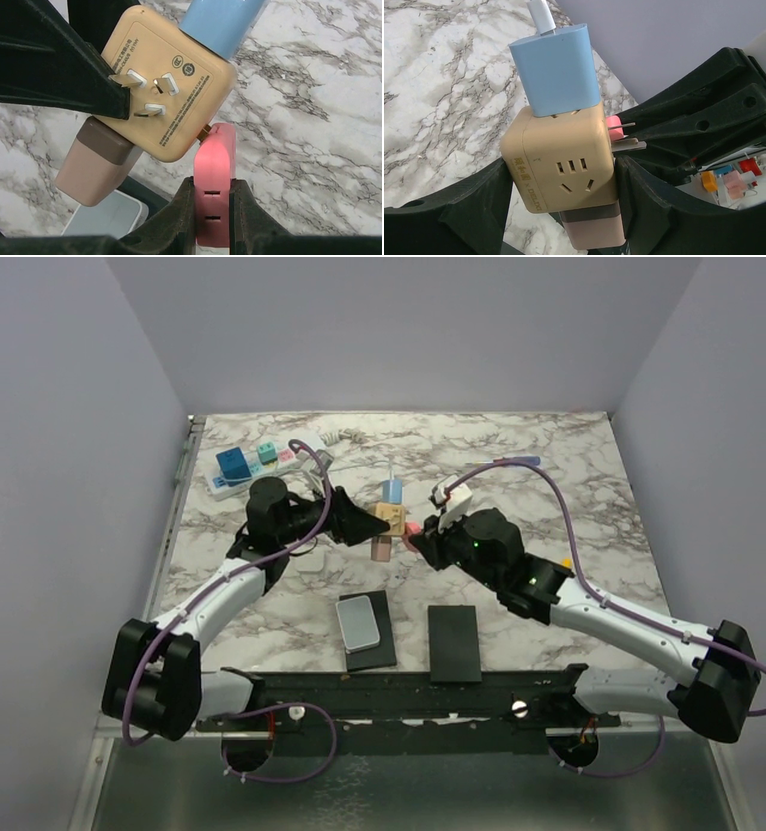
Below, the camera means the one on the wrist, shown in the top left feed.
Straight-line range from the fingertips to the pink plug seen at [214, 167]: 2.6 centimetres.
